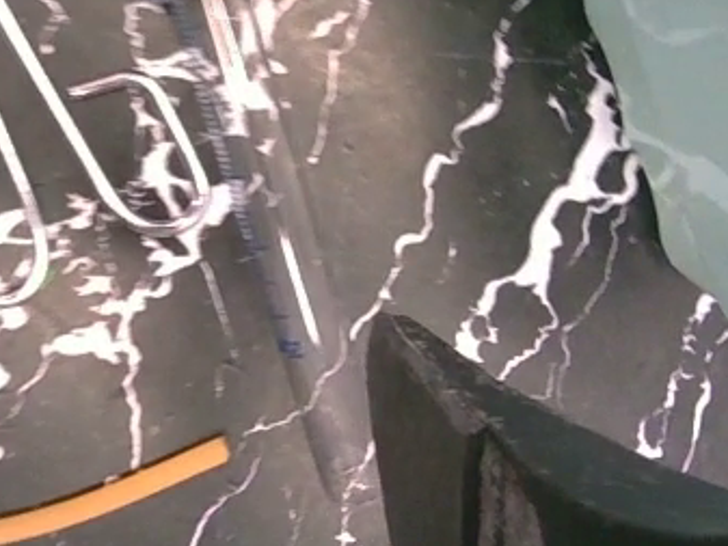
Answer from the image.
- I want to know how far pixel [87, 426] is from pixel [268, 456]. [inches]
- 2.2in
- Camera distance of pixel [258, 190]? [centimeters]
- That's 26.5cm.
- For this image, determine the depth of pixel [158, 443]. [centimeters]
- Roughly 27.6cm.
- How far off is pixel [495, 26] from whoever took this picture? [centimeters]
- 26.7cm.
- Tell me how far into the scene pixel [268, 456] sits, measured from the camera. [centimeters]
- About 28.2cm from the camera.
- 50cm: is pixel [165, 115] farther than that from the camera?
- no
